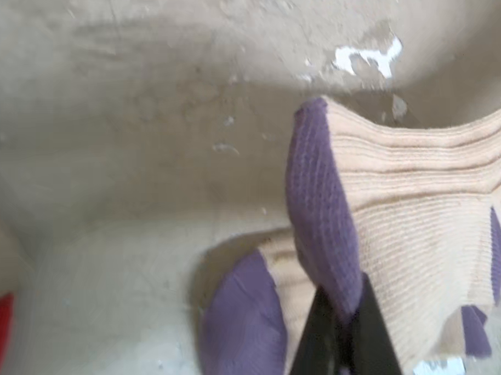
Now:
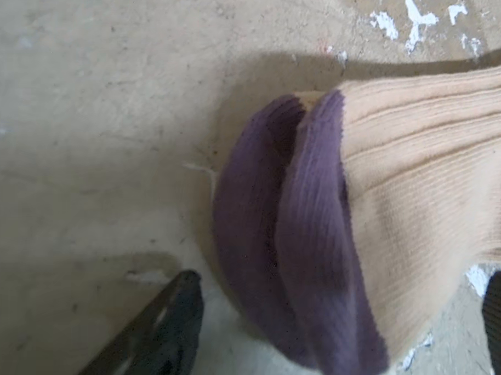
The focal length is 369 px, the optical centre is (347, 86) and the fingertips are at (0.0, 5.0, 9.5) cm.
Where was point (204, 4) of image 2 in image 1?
[199, 185]
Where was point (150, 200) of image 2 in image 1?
[159, 336]
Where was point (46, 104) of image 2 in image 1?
[94, 278]
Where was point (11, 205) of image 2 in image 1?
[72, 352]
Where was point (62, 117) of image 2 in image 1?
[104, 286]
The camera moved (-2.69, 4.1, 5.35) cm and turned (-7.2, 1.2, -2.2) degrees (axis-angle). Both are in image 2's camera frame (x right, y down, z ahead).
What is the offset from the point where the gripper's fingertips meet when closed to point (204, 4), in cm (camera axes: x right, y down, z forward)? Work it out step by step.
In image 1: (199, 185)
Lens distortion: small, but non-square pixels can throw off triangulation
Estimated depth ≈ 11.2 cm
Right of the camera ≈ -4.3 cm
Down from the camera ≈ -2.3 cm
Offset = (right, down, depth) − fingertips = (-4.3, -2.3, 11.2) − (0.0, 5.0, 9.5) = (-4.3, -7.3, 1.7) cm
Would the fingertips close on that exact spot? no
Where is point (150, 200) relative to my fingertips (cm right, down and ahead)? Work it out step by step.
In image 1: (159, 336)
Lens distortion: small, but non-square pixels can throw off triangulation
Estimated depth ≈ 9.6 cm
Right of the camera ≈ -5.1 cm
Down from the camera ≈ 2.7 cm
Offset = (right, down, depth) − fingertips = (-5.1, 2.7, 9.6) − (0.0, 5.0, 9.5) = (-5.1, -2.3, 0.1) cm
Would the fingertips close on that exact spot? no
